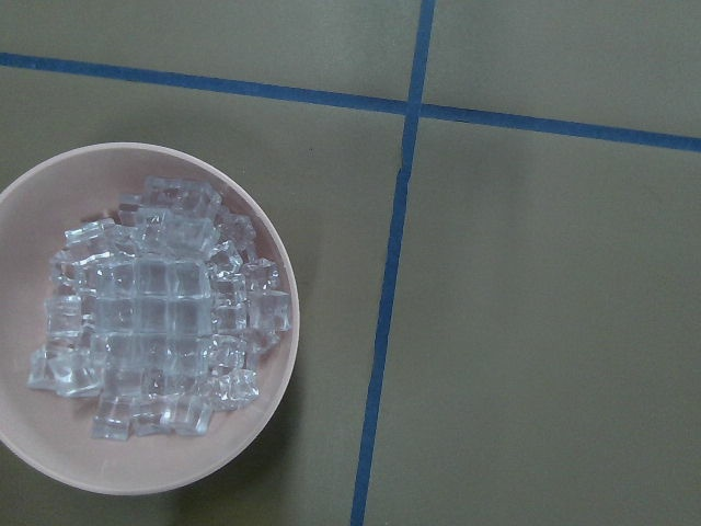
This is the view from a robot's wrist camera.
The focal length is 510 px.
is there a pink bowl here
yes
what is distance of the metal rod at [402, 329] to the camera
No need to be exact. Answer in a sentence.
The camera can't see the metal rod from here.
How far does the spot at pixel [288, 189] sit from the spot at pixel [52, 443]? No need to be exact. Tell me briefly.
About 0.23 m apart.
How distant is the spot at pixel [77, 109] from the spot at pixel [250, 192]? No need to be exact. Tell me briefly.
Somewhere around 0.15 m.
